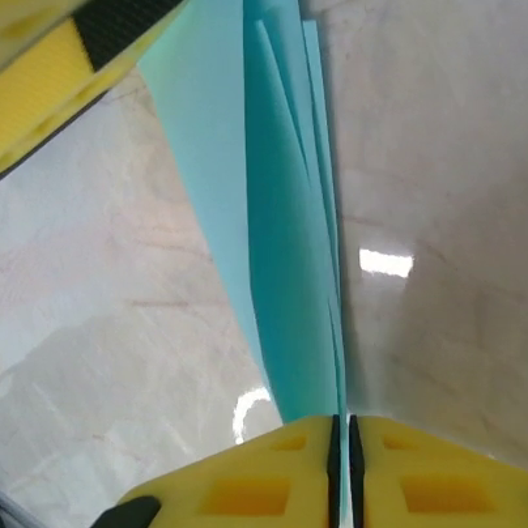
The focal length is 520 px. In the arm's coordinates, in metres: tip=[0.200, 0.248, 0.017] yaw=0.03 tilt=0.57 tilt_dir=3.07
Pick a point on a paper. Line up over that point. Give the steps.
Paper: pixel (292, 260)
Where the gripper would land: (372, 408)
Error right in the image ≈ -0.016 m
Error up in the image ≈ 0.028 m
Image right, in the arm's axes = (cos(yaw), sin(yaw)) = (cos(0.03), sin(0.03)) = (1.000, 0.030)
Image up, in the arm's axes = (-sin(yaw), cos(yaw)) = (-0.030, 1.000)
Move = error right × image right + error up × image up = -0.016 × (1.000, 0.030) + 0.028 × (-0.030, 1.000) = (-0.017, 0.028) m
Goal = tip + move = (0.200, 0.248) + (-0.017, 0.028) = (0.183, 0.276) m
Distance to move = √((-0.017)² + 0.028²) = 0.033 m
Already lined up (within 0.02 m)? 0.033 ≥ 0.02, so no
